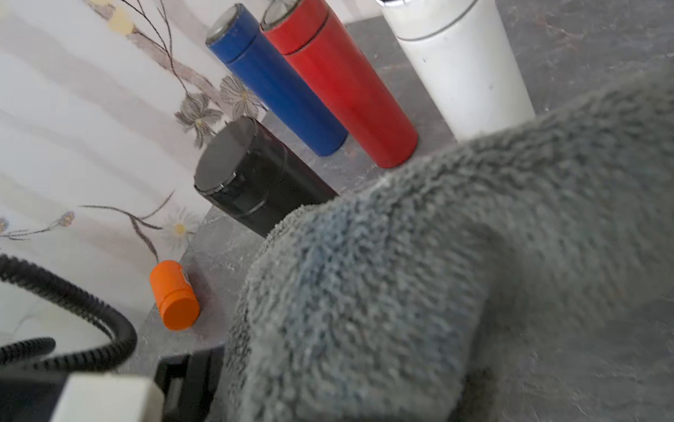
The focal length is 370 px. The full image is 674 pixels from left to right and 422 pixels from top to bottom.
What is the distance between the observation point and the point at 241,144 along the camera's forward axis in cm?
24.9

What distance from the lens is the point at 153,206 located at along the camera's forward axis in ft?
2.267

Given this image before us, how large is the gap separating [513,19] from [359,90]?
24.3 centimetres

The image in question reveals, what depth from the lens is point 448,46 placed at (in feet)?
0.756

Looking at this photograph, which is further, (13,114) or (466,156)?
(13,114)

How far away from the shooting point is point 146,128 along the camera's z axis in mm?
654

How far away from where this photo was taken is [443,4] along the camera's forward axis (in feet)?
0.687

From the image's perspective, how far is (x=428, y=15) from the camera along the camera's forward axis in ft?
0.703

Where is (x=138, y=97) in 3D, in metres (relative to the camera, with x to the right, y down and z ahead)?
(-0.351, -0.188, 0.635)

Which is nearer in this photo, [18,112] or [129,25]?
[18,112]

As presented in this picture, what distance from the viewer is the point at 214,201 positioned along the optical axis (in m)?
0.252

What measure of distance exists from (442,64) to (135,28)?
590 millimetres

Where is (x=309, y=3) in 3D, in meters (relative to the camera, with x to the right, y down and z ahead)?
(-0.024, -0.170, 0.315)

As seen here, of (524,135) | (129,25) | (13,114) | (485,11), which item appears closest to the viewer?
(524,135)

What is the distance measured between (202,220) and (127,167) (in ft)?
0.566

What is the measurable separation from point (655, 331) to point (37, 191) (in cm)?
75.5

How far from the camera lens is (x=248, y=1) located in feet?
2.399
